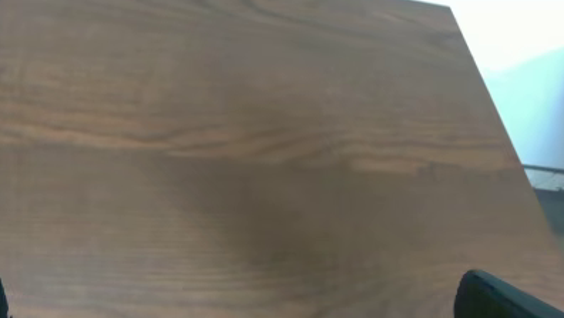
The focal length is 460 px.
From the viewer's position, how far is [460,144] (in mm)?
672

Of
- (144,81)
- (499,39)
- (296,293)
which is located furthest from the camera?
(499,39)

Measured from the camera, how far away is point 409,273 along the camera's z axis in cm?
53.8

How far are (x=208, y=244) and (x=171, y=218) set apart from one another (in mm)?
46

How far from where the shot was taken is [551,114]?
1.172 m

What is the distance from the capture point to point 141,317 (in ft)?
1.364

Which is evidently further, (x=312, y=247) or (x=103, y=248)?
(x=312, y=247)

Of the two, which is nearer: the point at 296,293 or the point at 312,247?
the point at 296,293

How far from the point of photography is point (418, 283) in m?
0.536

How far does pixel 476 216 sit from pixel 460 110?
0.172 metres

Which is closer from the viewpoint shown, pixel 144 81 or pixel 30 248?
pixel 30 248

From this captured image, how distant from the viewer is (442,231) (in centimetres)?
58.3

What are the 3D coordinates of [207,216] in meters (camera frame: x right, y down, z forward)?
(-0.080, 0.060, 0.488)

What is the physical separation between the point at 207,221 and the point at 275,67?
0.817 ft

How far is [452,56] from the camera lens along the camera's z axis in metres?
0.771

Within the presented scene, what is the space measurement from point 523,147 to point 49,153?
3.962 ft

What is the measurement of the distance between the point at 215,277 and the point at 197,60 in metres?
0.283

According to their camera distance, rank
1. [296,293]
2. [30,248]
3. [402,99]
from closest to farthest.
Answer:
[30,248]
[296,293]
[402,99]

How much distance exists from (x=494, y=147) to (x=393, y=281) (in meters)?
0.285

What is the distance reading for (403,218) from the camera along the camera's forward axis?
1.882 feet

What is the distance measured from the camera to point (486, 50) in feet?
3.127

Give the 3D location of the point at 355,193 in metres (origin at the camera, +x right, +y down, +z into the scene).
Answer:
(0.085, 0.040, 0.569)

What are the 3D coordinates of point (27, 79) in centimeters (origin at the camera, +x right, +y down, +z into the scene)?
(-29.2, -9.1, 49.5)
